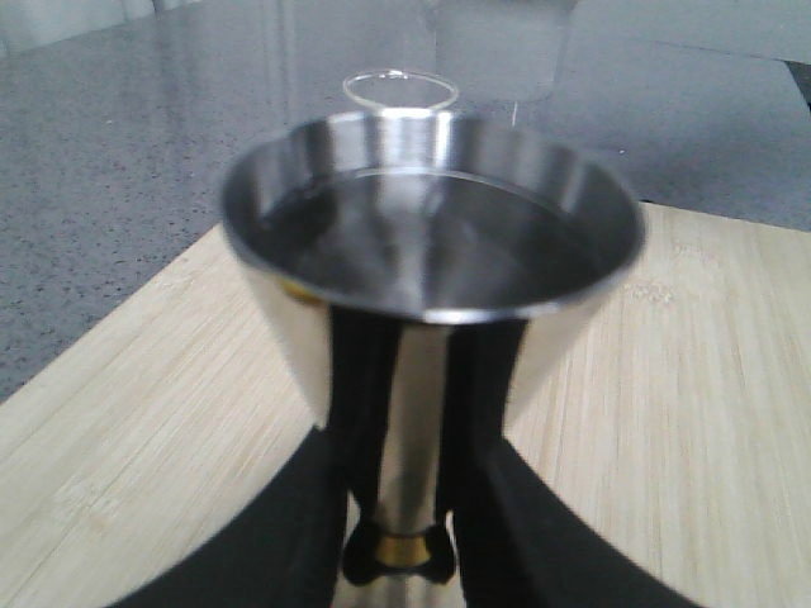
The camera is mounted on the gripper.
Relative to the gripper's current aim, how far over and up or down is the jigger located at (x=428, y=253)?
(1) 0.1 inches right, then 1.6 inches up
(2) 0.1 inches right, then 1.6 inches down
(1) 0.1 inches right, then 1.6 inches up
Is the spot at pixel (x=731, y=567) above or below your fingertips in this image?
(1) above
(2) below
(2) below
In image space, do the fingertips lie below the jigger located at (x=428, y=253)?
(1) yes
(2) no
(1) yes
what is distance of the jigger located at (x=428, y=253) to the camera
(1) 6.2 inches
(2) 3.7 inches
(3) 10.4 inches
(2) 3.7 inches
